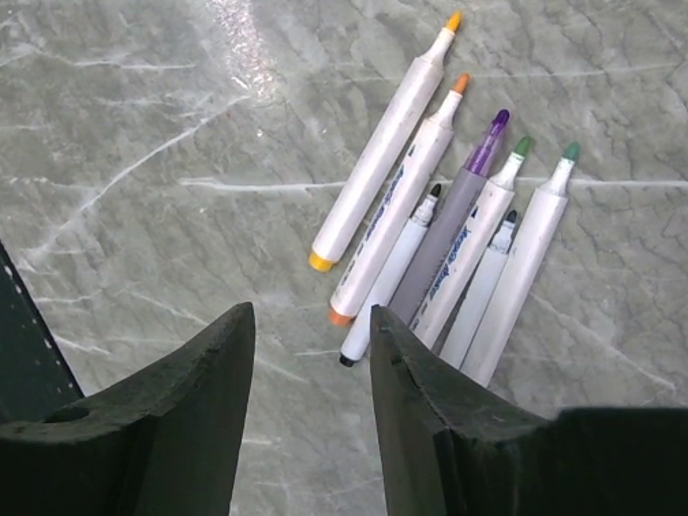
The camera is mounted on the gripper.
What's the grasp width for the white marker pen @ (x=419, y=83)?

1.3 centimeters

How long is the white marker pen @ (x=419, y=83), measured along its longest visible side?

11.1 centimeters

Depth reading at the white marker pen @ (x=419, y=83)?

19.9 centimeters

